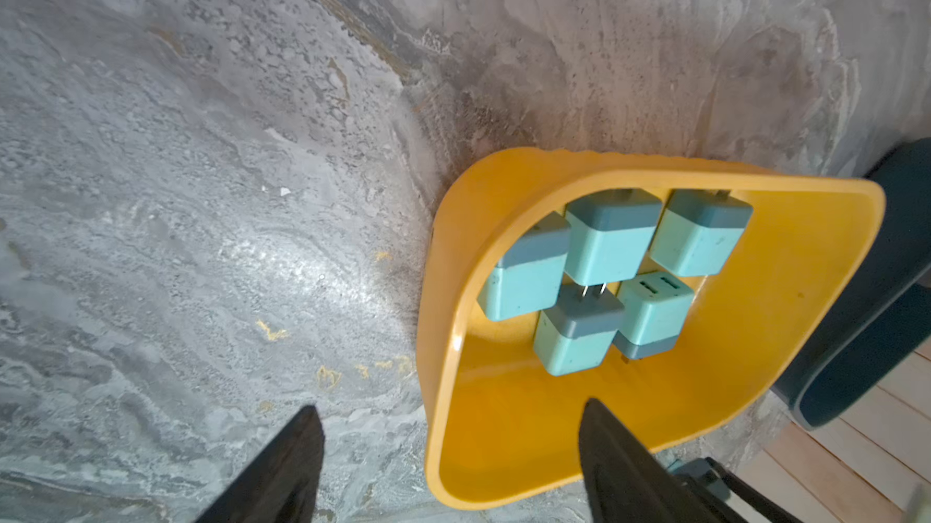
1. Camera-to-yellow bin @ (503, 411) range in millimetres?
around 203 mm
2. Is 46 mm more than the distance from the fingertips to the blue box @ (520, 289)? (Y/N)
N
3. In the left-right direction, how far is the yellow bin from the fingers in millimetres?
right: 30 mm
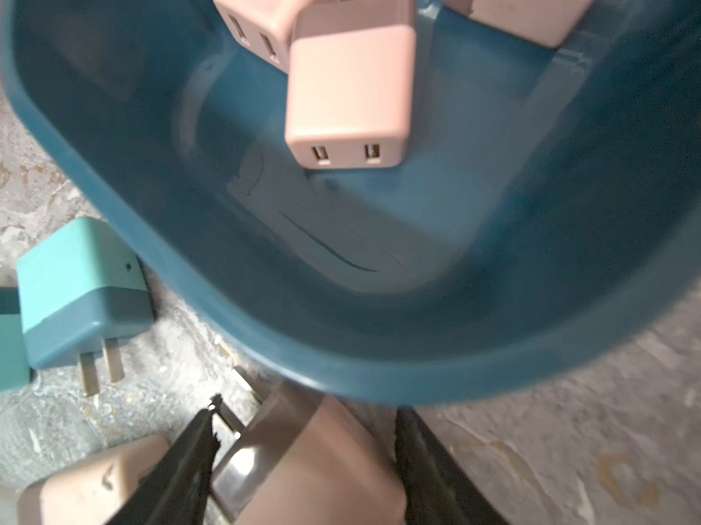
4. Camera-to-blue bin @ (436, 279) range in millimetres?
around 101 mm
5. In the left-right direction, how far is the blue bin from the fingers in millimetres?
right: 42 mm
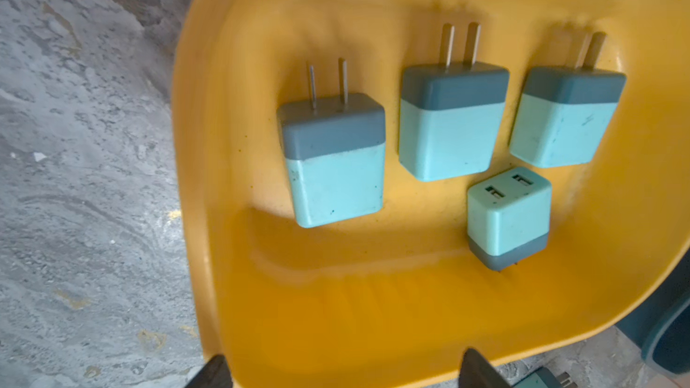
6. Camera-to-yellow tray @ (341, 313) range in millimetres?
around 165 mm
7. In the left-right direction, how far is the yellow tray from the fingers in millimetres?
left: 2 mm
